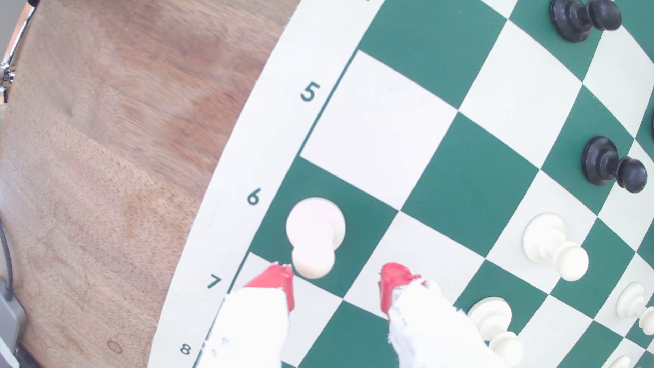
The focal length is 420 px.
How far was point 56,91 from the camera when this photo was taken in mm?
123

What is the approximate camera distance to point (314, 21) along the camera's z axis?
119 mm

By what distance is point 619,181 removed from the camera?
11.4 centimetres

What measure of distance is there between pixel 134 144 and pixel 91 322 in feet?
0.30

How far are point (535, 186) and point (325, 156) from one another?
0.243 feet

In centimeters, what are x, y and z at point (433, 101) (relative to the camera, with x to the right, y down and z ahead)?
(2.8, -2.8, 12.7)

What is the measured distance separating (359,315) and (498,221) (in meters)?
0.06

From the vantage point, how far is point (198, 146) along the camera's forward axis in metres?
0.13

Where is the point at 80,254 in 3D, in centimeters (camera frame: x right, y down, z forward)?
(-11.1, 2.6, 14.2)

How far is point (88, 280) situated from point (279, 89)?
11.6cm

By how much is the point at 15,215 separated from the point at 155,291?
0.09 meters

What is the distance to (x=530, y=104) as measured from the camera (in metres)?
0.13

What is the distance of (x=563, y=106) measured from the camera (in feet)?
0.42

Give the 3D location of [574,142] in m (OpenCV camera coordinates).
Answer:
(0.084, -0.018, 0.131)

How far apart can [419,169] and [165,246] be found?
0.09 m

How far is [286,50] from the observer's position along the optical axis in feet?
0.40

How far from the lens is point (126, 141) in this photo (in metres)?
0.13

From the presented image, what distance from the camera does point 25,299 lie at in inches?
5.91
